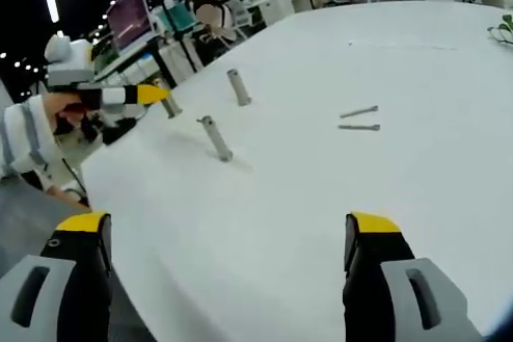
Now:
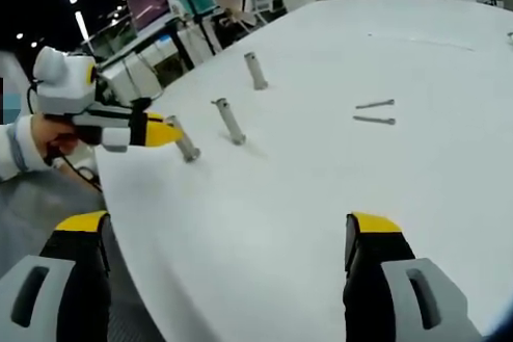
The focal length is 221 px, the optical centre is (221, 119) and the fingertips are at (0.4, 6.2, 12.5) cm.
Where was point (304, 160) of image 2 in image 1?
[292, 172]
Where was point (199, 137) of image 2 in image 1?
[187, 155]
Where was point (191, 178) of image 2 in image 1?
[182, 193]
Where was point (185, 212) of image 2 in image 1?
[178, 228]
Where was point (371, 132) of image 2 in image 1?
[356, 140]
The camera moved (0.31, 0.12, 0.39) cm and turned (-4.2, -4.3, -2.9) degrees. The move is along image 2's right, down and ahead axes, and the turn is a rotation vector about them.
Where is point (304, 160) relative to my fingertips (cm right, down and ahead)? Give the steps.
In image 1: (292, 172)
Lens distortion: small
Corrected for the turn = (292, 172) rotated by (4.2, 4.3, 2.9) degrees = (307, 160)
Shift in x = 307 - 304 = 3 px, too small to triangulate
Depth ~ 21.0 cm
Right of the camera ~ 8.4 cm
Down from the camera ~ 4.2 cm
From the fingertips = (right, down, depth) - fingertips = (8.4, 4.2, 21.0) - (0.4, 6.2, 12.5) = (8.0, -2.0, 8.5) cm
Is that point where the fingertips would close? no
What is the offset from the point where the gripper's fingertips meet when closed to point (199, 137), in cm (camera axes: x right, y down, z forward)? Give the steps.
In image 1: (187, 155)
Lens distortion: small
Corrected for the turn = (187, 155) rotated by (4.2, 4.3, 2.9) degrees = (203, 137)
Shift in x = 203 - 199 = 4 px, too small to triangulate
Depth ~ 33.2 cm
Right of the camera = (x - centre x) * depth / focal length = (199 - 221) * 33.2 / 221 = -3.3 cm
Down from the camera = (y - centre y) * depth / focal length = (137 - 119) * 33.2 / 221 = 2.7 cm
From the fingertips = (right, down, depth) - fingertips = (-3.3, 2.7, 33.2) - (0.4, 6.2, 12.5) = (-3.7, -3.5, 20.7) cm
Is that point where the fingertips would close? no
